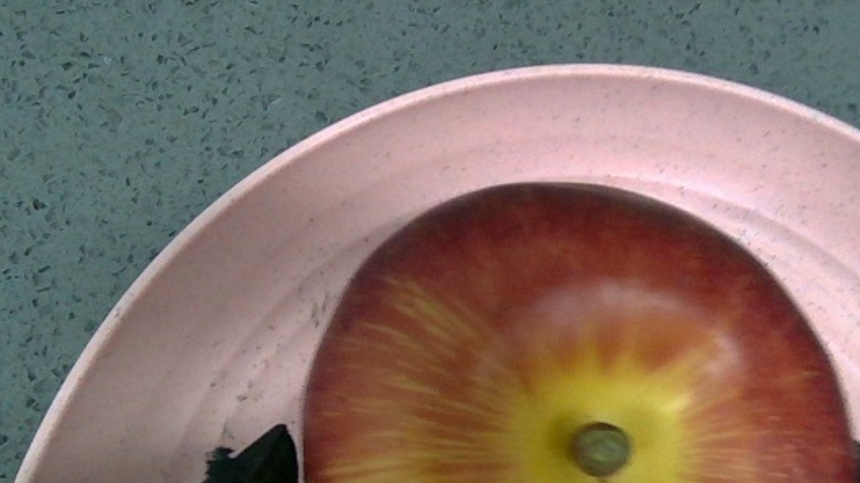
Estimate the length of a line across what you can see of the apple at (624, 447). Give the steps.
True span: about 6.5 cm
Endpoints: (304, 447), (854, 447)
Apparent span = 854 - 304 = 550 px
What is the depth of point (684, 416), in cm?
7.2
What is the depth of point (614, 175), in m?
0.146
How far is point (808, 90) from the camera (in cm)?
17.8
